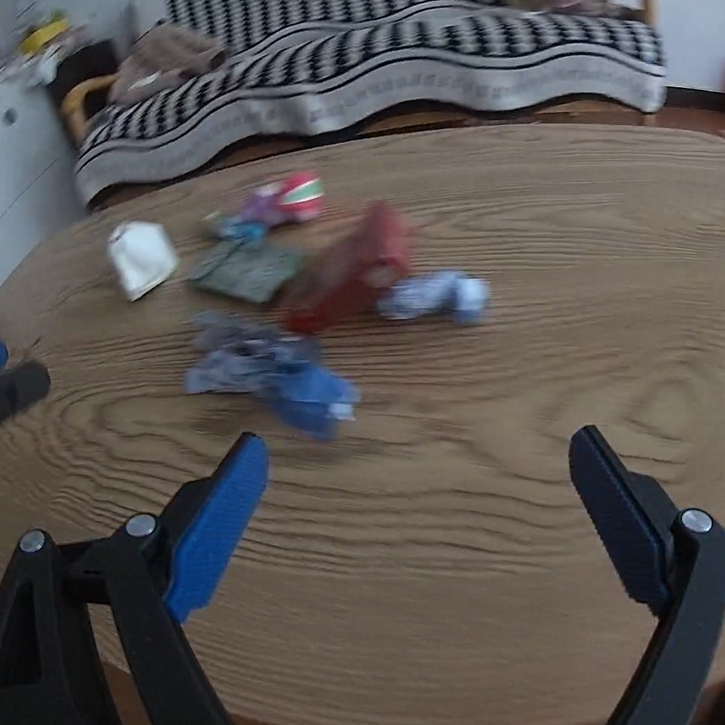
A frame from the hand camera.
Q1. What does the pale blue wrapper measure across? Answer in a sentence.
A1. A gripper closing on the pale blue wrapper needs an opening of about 2.5 cm.

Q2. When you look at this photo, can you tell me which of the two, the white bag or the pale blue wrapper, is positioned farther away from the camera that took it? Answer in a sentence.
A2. In this photo, of the white bag and the pale blue wrapper, the more distant one is the white bag.

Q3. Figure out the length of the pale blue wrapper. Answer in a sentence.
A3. The actual length of the pale blue wrapper is close to 6.3 cm.

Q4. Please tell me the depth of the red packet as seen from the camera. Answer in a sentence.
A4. The distance between the lens and the red packet is 23.2 cm.

